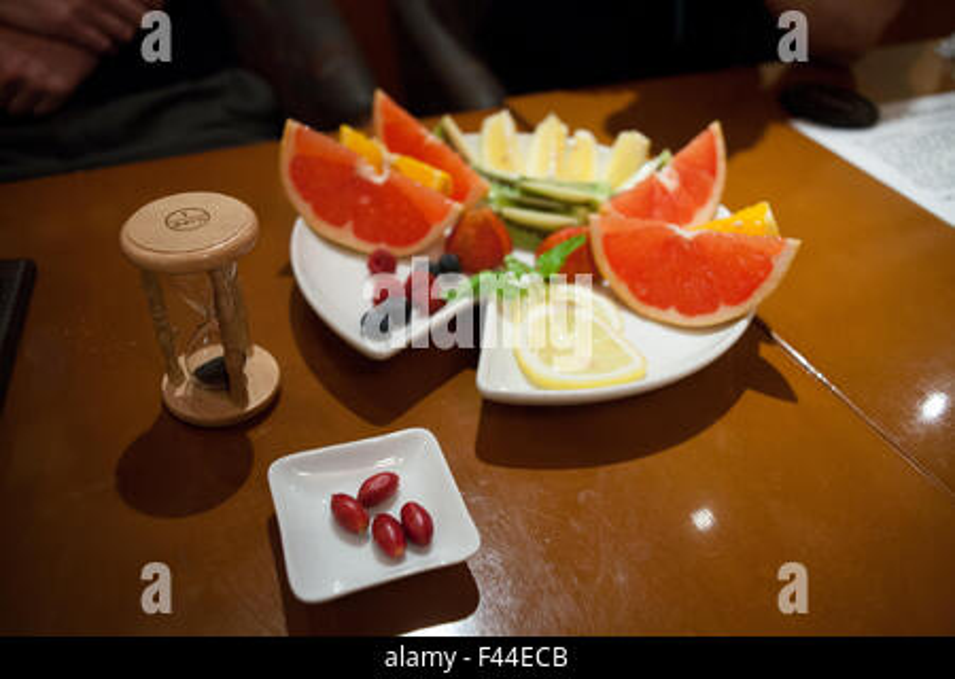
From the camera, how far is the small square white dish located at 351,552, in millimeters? 378 millimeters
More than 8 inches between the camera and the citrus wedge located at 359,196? yes
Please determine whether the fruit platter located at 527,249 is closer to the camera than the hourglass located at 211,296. no
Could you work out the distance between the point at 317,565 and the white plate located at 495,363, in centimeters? 12.7 centimeters
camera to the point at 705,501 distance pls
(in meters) 0.415 meters
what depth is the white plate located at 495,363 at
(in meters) 0.444 meters
